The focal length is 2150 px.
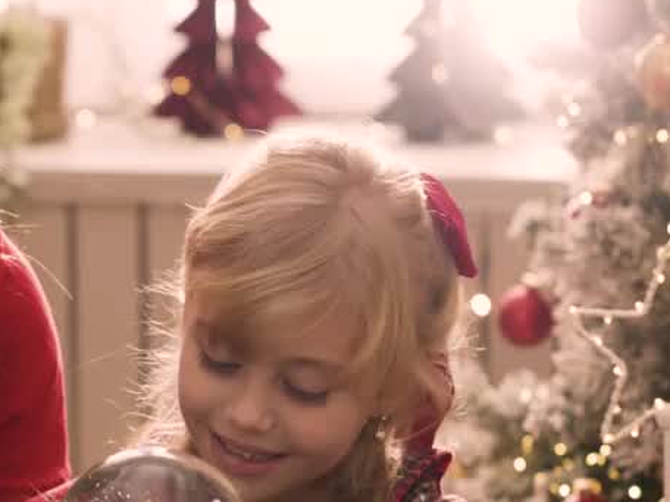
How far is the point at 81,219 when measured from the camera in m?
3.57

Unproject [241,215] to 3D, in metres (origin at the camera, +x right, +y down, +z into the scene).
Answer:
(-0.07, -0.03, 1.68)

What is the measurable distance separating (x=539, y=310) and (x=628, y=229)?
254 millimetres

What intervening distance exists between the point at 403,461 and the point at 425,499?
0.12 feet

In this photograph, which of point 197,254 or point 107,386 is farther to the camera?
point 107,386

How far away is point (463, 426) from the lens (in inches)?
118

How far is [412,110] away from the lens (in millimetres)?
3700

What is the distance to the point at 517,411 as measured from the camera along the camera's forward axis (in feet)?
9.61

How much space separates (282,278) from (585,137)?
1271 millimetres

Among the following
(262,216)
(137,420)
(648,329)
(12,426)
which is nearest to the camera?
(262,216)

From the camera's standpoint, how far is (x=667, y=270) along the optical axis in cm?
271

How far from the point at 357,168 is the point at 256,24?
2.02 metres

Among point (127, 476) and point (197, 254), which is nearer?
point (127, 476)

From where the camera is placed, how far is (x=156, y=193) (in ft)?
11.5

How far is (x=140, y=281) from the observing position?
11.8 feet

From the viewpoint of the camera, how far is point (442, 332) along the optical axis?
69.0 inches

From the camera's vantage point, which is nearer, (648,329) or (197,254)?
(197,254)

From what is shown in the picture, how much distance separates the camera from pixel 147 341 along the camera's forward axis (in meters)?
3.62

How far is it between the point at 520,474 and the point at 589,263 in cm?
34

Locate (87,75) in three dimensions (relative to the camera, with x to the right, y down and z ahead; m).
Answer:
(-0.45, -0.32, 3.92)

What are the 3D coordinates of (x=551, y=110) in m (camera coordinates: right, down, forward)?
(0.29, -0.19, 2.91)

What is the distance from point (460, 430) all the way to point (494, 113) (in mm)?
897

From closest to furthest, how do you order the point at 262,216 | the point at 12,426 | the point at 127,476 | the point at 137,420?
the point at 127,476 < the point at 262,216 < the point at 12,426 < the point at 137,420
